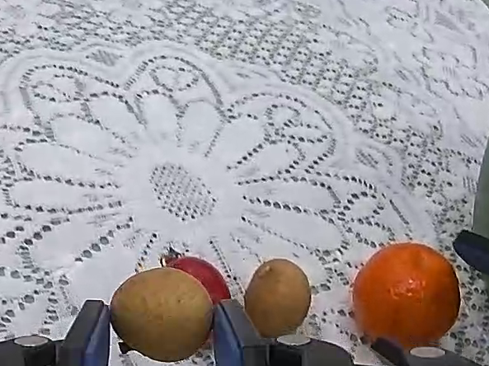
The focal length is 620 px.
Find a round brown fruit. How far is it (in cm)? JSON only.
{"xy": [162, 305], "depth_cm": 14.6}
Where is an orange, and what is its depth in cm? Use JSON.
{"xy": [405, 290], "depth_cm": 21.3}
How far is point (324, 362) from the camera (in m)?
0.097
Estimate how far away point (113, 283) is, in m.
0.233
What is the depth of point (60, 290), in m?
0.226
